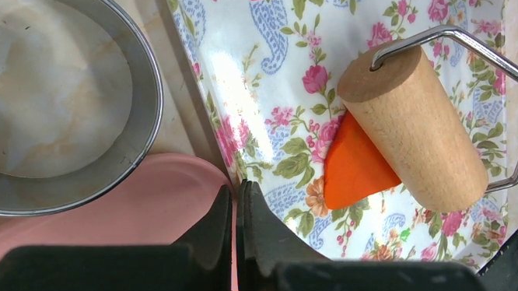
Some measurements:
If the pink board seen at (x=158, y=203) were slid straight up to the top edge of the photo, would it still be in the right half? -> no
Which side edge of the image is the pink board seen at (x=158, y=203) not close to, left or right? -> right
